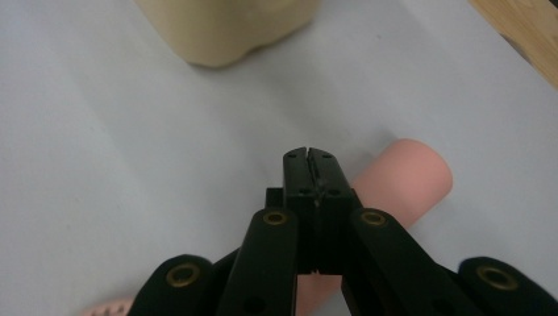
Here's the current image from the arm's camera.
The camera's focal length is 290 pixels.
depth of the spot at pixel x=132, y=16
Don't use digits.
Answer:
Five inches.
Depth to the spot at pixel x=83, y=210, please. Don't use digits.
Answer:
Four inches.
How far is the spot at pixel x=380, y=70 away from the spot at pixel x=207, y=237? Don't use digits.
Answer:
Five inches.
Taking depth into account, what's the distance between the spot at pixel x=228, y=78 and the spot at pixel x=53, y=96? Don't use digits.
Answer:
Three inches.
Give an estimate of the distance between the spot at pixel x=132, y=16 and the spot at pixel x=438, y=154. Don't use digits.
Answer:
Six inches.
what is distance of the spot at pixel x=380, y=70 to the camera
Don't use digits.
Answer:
Six inches.
